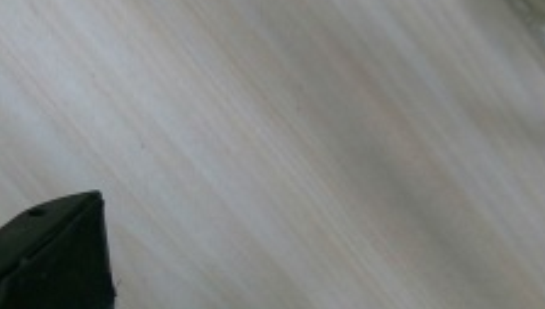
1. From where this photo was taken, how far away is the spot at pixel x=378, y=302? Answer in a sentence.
The range from the camera to the spot at pixel x=378, y=302 is 223 mm.
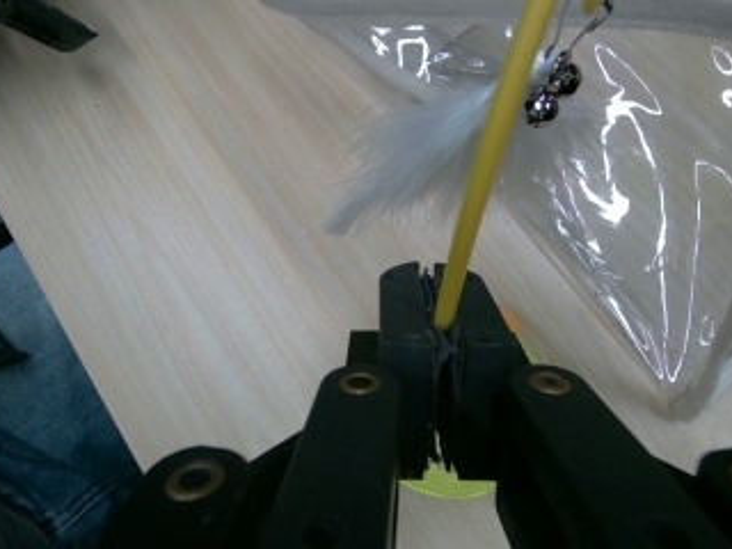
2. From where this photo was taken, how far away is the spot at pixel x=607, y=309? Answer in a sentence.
The range from the camera to the spot at pixel x=607, y=309 is 255 mm.
